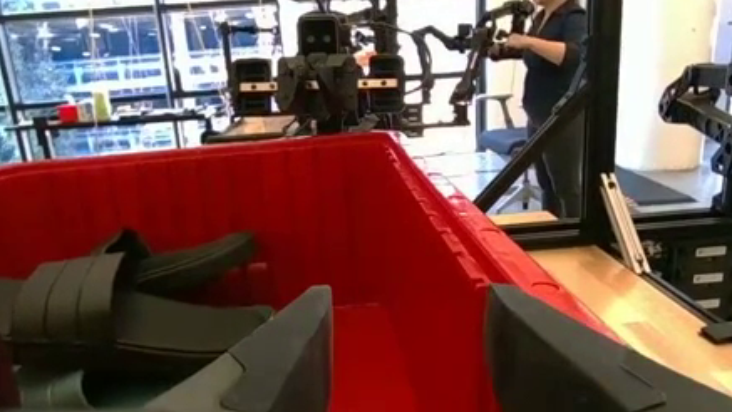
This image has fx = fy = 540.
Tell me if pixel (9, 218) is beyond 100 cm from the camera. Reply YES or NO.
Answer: NO
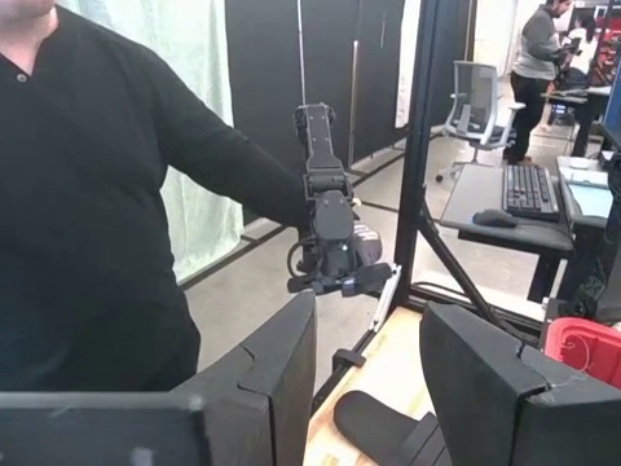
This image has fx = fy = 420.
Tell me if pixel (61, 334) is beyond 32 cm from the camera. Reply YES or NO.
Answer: YES
